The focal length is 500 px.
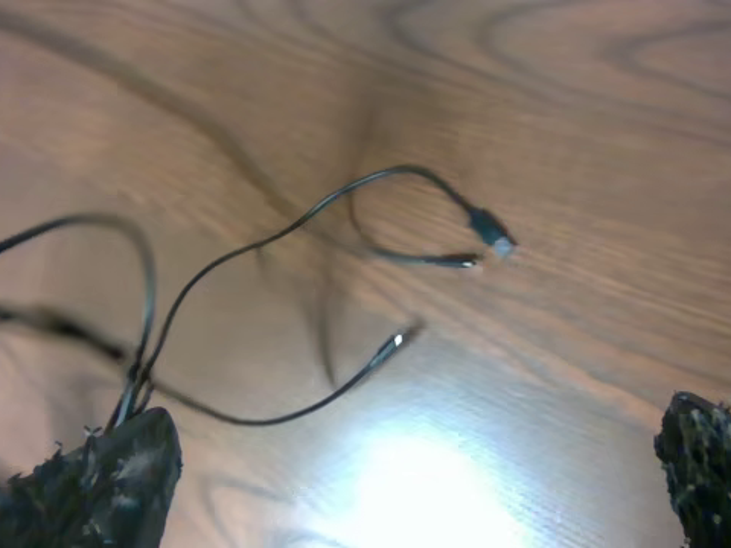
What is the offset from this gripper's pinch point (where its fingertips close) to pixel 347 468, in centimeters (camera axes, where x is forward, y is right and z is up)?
(31.5, -2.1, -12.6)

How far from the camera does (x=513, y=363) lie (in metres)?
0.354

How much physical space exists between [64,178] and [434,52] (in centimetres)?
48.5

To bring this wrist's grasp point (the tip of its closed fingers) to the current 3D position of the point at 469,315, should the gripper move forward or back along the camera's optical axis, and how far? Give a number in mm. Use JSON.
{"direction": "forward", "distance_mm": 279}

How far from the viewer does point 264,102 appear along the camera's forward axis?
19.38 inches

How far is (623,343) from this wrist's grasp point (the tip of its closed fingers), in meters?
0.281

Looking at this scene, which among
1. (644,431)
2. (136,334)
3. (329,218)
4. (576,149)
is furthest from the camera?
(136,334)

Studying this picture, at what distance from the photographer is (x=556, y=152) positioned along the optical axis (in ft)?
1.163

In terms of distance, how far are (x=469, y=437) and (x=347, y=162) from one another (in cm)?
25.2

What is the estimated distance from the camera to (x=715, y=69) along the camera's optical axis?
0.310 meters

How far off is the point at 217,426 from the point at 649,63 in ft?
1.549

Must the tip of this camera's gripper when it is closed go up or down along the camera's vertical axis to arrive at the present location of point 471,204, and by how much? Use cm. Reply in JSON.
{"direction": "up", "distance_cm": 8.9}

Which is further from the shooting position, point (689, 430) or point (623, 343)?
point (623, 343)

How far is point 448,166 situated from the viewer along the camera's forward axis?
1.292ft

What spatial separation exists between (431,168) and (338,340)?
164mm

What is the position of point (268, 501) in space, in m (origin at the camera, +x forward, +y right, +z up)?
(0.443, -0.084, -0.201)

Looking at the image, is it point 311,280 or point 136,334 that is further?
point 136,334

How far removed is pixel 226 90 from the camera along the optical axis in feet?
1.702

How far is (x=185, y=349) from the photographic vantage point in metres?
0.508

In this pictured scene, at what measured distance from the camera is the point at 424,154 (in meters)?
0.405

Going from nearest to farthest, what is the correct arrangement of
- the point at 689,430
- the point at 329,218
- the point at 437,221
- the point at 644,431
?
the point at 689,430 < the point at 644,431 < the point at 437,221 < the point at 329,218

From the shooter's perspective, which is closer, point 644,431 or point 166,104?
point 644,431

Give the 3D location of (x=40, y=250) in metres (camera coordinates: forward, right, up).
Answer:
(0.641, -0.400, 0.029)

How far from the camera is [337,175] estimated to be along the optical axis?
44.4 centimetres

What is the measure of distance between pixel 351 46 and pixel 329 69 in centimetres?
2.8

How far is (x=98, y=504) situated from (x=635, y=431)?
12.86 inches

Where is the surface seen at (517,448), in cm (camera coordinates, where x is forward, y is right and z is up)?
(34.7, 10.9, -12.5)
